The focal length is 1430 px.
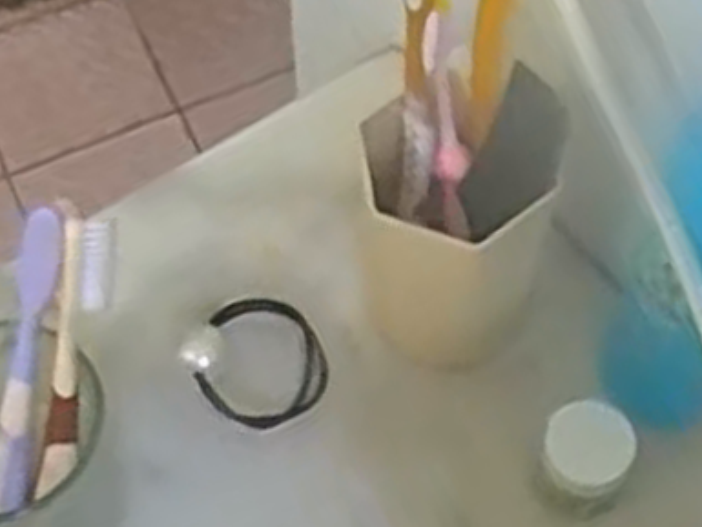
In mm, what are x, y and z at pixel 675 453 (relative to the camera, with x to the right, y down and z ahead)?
(126, 74, 552)

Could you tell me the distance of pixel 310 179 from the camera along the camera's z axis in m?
0.653

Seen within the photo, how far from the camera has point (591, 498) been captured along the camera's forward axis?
554mm

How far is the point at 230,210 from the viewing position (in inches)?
25.28

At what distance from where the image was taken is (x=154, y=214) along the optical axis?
0.633 meters

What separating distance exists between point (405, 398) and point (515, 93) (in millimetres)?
145

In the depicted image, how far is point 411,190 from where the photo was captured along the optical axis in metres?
0.545

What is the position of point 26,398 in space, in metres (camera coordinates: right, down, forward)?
(-0.114, 0.047, 0.520)

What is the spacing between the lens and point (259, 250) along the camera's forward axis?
62.4 centimetres

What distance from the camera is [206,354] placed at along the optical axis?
1.919ft

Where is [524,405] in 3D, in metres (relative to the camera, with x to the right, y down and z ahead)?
(0.071, 0.058, 0.580)

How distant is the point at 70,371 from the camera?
0.508 m

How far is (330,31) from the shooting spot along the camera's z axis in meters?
0.686
